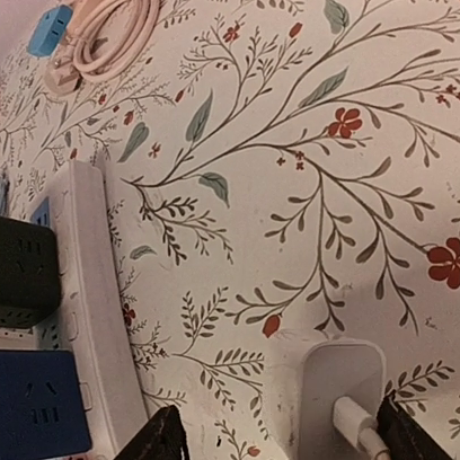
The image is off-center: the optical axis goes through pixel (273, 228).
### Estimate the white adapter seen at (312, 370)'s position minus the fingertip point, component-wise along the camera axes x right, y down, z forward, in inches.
(0.4, -0.6, 0.1)

